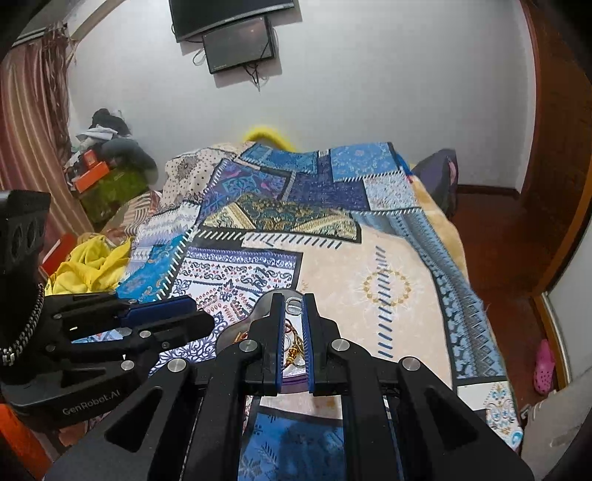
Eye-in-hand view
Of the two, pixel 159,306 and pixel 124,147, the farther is pixel 124,147.
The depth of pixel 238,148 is 0.72 m.
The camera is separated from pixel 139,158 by 1.35 m.
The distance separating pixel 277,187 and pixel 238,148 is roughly 0.24 m.
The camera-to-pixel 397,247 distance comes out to 0.29 m.
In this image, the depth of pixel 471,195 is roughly 1.31 m.
